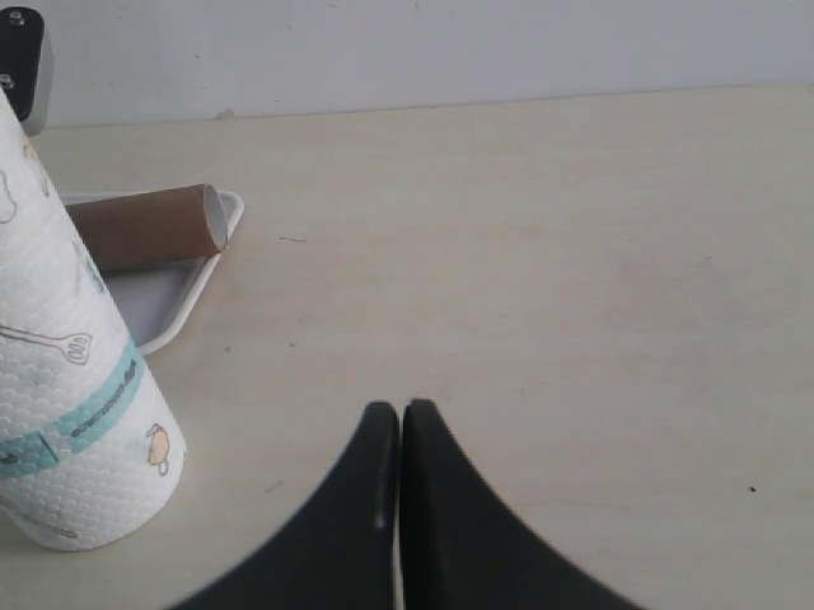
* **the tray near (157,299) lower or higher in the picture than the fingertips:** Higher.
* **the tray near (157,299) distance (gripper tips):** 14 inches.
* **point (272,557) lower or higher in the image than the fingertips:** Lower.
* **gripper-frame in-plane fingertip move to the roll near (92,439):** Left: 5 inches and down: 3 inches.
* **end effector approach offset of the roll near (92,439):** 5 inches.
